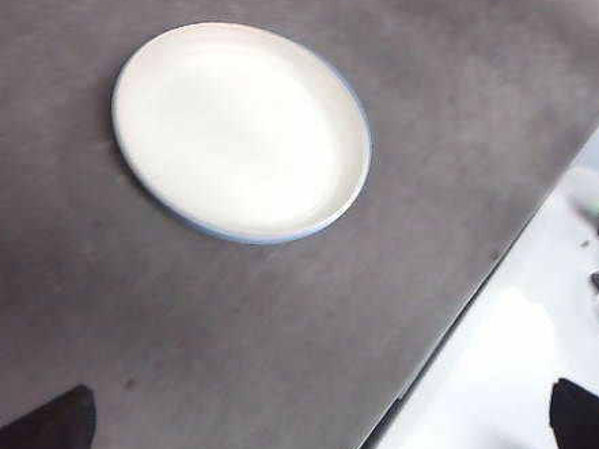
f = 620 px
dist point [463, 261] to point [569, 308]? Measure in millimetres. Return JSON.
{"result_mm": 101}
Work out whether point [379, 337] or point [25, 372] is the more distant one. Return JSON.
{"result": "point [379, 337]"}
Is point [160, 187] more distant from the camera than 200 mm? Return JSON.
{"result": true}
